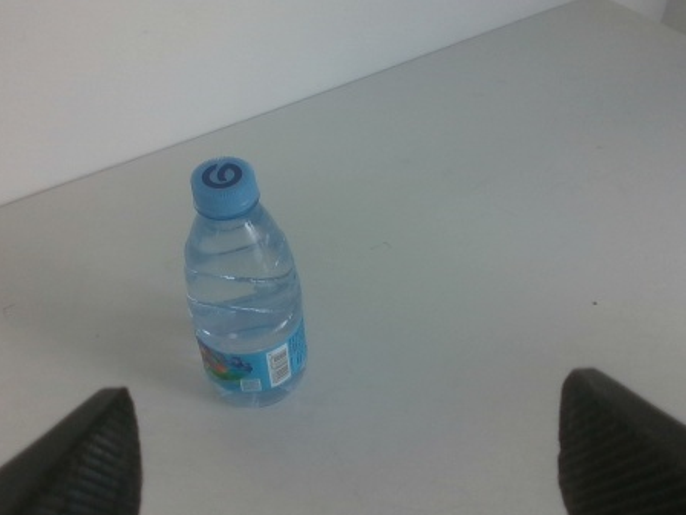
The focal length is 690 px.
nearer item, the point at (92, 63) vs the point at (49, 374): point at (49, 374)
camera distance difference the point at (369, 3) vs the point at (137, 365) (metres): 0.188
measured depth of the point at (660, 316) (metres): 0.465
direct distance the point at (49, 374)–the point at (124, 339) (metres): 0.051
